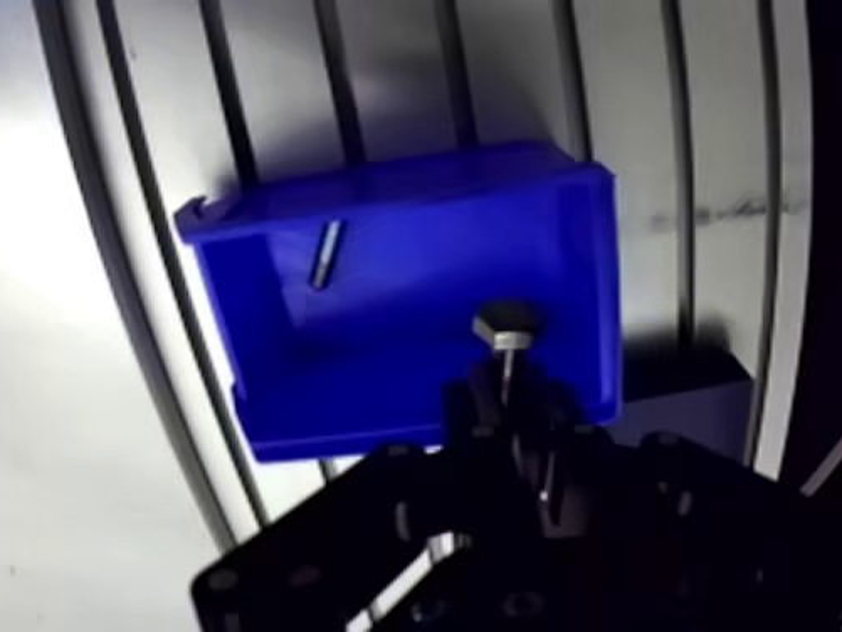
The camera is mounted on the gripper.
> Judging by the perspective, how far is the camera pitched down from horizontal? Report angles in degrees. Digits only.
64
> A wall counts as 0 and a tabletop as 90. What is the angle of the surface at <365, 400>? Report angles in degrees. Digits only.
4
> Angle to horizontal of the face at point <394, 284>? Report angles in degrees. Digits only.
3
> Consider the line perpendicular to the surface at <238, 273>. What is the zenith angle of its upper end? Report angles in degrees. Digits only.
53
